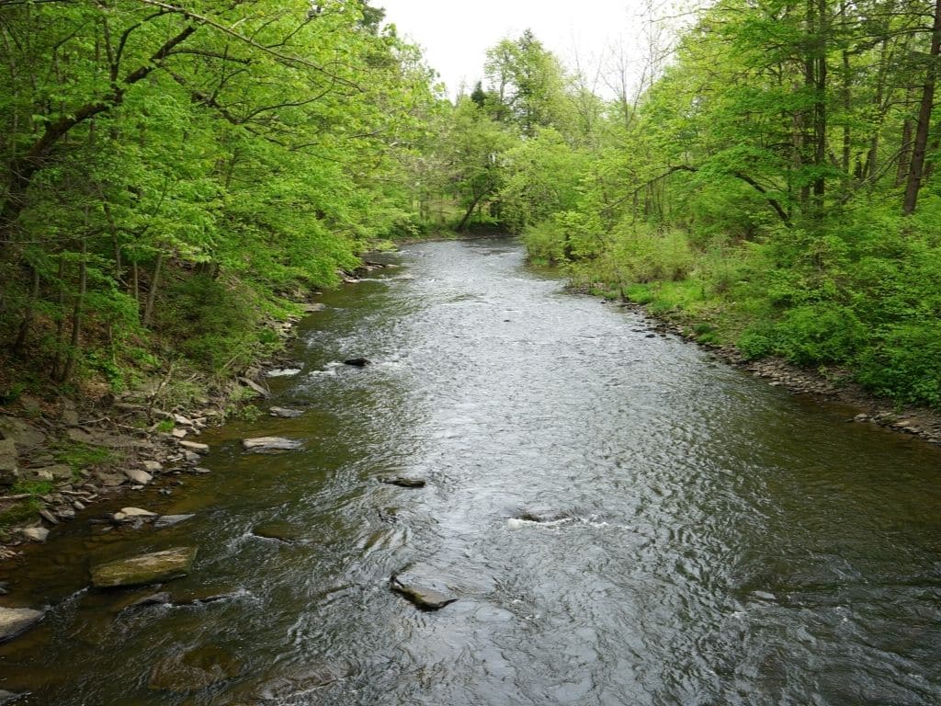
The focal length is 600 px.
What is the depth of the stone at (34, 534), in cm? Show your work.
Endpoints: (20, 533), (49, 533)
Physical size ≈ 35.1 cm
Size in the image = 49 - 20 = 29 px
Distance from the camera = focal length · physical size / size in the image = 600 · 35.1 / 29 = 726.2 cm
